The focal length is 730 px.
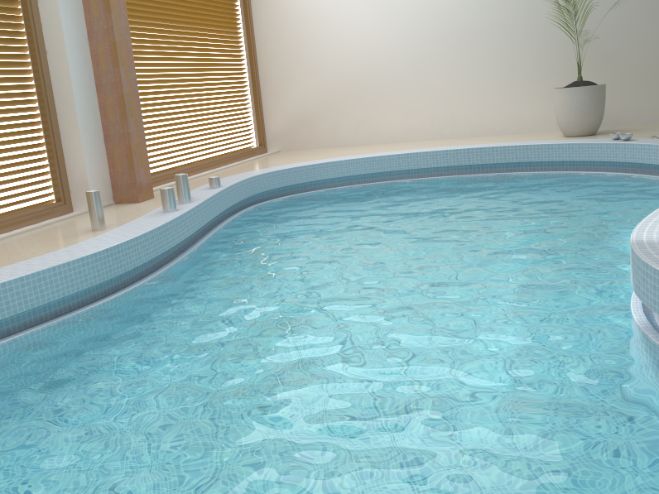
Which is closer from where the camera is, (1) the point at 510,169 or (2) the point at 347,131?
(1) the point at 510,169

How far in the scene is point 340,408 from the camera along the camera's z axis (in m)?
2.82

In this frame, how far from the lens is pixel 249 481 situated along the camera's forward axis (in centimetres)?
235

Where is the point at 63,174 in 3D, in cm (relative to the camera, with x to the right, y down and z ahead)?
(-257, -70, 705)

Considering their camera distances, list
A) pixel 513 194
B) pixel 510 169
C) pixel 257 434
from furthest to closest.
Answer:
pixel 510 169 → pixel 513 194 → pixel 257 434

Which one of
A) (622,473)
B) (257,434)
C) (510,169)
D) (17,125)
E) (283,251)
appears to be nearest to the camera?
(622,473)

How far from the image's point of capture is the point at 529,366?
305 cm

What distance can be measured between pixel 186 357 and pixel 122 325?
30.9 inches

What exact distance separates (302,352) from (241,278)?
1.61 m

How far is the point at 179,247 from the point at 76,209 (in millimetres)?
1721

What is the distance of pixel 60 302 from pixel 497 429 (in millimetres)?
2988

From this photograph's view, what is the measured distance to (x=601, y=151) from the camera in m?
8.07

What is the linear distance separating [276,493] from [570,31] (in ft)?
32.0

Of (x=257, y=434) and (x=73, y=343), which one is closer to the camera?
(x=257, y=434)

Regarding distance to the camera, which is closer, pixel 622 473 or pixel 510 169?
pixel 622 473

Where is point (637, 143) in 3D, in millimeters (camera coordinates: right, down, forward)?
(3184, -1069, 7663)

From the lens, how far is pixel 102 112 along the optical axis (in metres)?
7.27

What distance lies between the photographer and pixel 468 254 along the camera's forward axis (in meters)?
5.05

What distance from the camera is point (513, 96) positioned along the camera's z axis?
1090 centimetres

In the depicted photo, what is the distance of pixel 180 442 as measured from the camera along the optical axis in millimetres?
2659

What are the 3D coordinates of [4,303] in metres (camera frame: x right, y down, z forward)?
(-1.80, 0.31, 4.04)

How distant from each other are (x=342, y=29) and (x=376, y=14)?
0.57 m

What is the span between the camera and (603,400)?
2.68 meters
